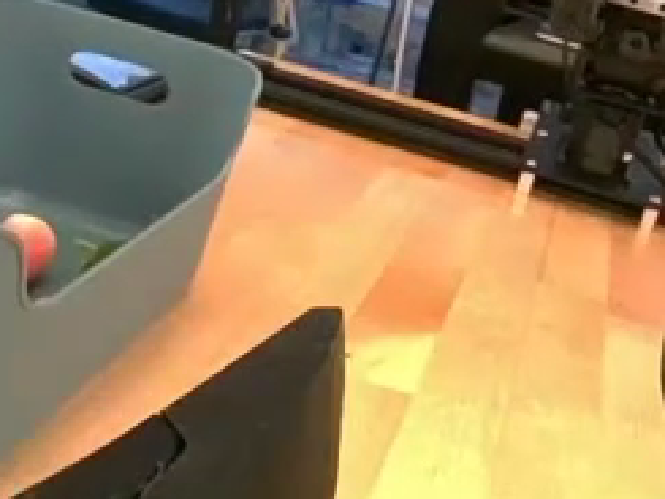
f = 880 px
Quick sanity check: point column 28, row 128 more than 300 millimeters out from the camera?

Yes.

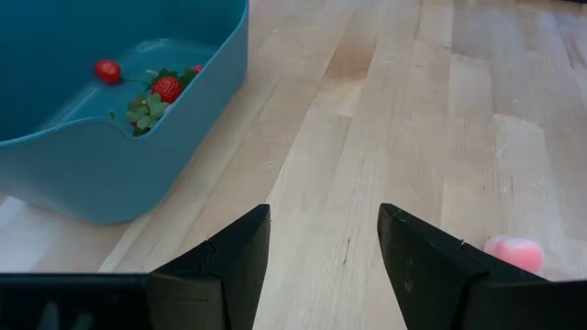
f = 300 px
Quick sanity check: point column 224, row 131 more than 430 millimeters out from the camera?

No.

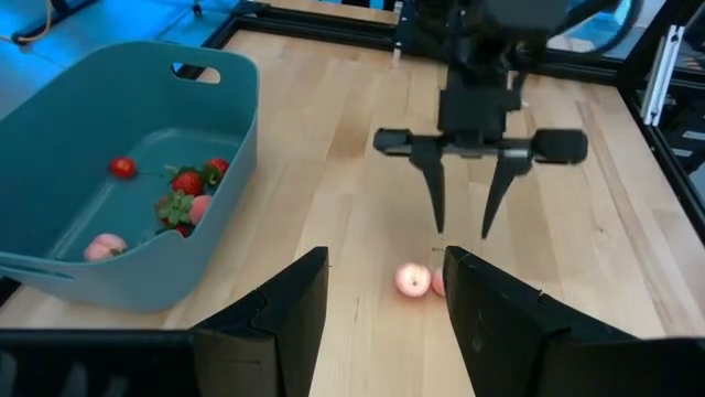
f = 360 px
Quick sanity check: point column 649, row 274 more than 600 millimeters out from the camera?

No.

